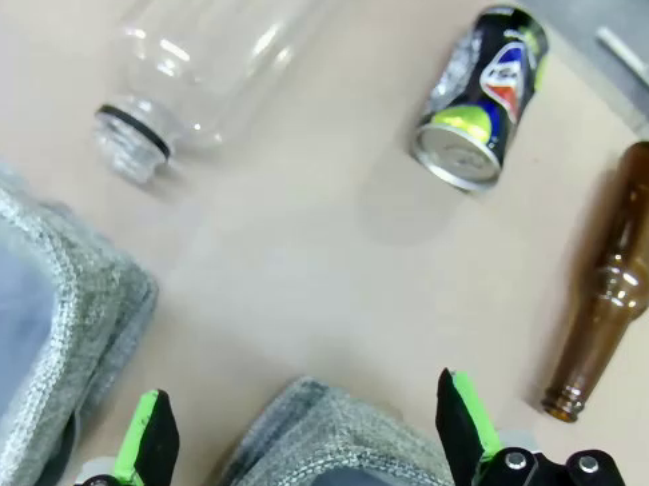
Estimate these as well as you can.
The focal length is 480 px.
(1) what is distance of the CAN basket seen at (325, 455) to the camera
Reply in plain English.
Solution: The z-distance from the camera to the CAN basket seen at (325, 455) is 5.5 inches.
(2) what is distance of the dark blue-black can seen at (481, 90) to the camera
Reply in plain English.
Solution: The z-distance from the camera to the dark blue-black can seen at (481, 90) is 9.6 inches.
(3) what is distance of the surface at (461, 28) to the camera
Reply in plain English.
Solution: The z-distance from the camera to the surface at (461, 28) is 12.0 inches.
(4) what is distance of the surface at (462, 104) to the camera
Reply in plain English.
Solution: The z-distance from the camera to the surface at (462, 104) is 9.6 inches.
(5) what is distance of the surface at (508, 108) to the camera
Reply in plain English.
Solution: The z-distance from the camera to the surface at (508, 108) is 9.6 inches.
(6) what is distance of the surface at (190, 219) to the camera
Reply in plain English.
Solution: The z-distance from the camera to the surface at (190, 219) is 9.8 inches.
